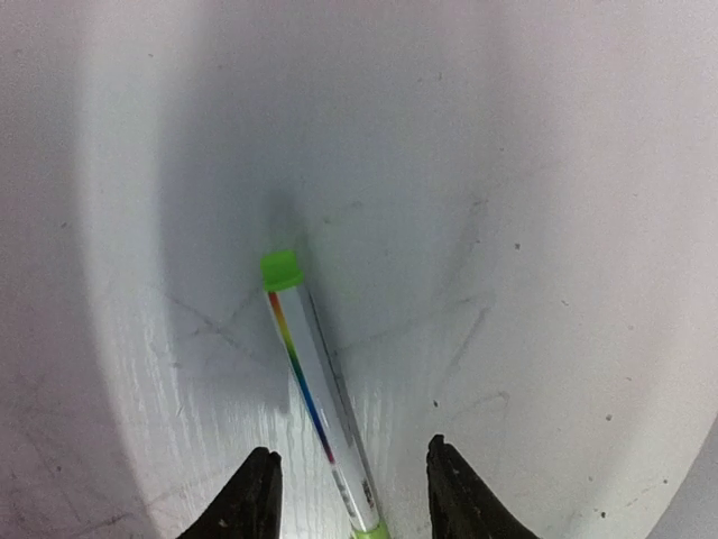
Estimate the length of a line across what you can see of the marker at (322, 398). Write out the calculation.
Actual size ≈ 1.0 cm
Edges: (305, 404), (338, 393)
Size in pixels = √((338 - 305)² + (404 - 393)²) = 35 px
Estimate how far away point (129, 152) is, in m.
0.09
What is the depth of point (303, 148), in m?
0.09
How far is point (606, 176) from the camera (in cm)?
10.2
